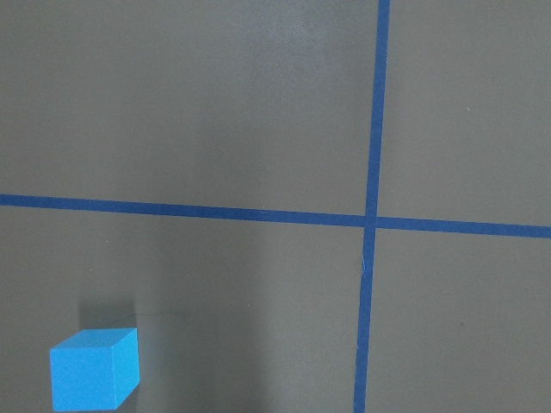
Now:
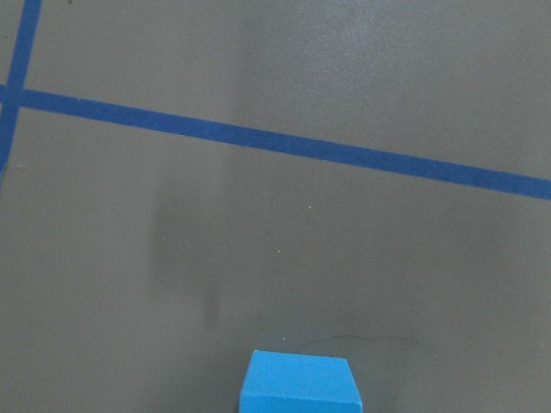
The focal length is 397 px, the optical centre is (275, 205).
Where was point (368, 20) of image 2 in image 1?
[127, 123]
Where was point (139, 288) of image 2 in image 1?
[11, 301]
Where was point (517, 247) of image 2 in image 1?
[230, 248]
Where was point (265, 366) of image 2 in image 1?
[80, 336]
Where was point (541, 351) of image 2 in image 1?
[251, 308]
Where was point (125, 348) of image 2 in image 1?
[7, 338]
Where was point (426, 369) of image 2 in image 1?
[185, 327]
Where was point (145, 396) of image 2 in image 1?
[22, 364]
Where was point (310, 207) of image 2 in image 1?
[106, 240]
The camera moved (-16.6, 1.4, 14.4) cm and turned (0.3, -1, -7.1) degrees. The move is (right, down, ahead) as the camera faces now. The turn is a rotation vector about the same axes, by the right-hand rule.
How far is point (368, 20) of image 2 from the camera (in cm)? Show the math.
Same point in image 1: (127, 123)
Lens distortion: small
Corrected for the turn = (127, 123) rotated by (-0.3, 1, 7.1) degrees = (146, 109)
Disparity in x = 146 − 368 = -222 px
Pixels from centre = 146 − 275 = -129 px
Depth = (focal length × move right − pixels from centre × move ahead) / disparity = (397 × (-16.6) − (-129) × 14.4) / (-222) = (-6590.2 − (-1857.6)) / (-222) = -4732.6 / (-222) = 21.3 cm
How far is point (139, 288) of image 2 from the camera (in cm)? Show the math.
Same point in image 1: (11, 301)
Lens distortion: small
Corrected for the turn = (11, 301) rotated by (-0.3, 1, 7.1) degrees = (11, 269)
Disparity in x = 11 − 139 = -128 px
Pixels from centre = 11 − 275 = -264 px
Depth = (focal length × move right − pixels from centre × move ahead) / disparity = (397 × (-16.6) − (-264) × 14.4) / (-128) = (-6590.2 − (-3801.6)) / (-128) = -2788.6 / (-128) = 21.8 cm
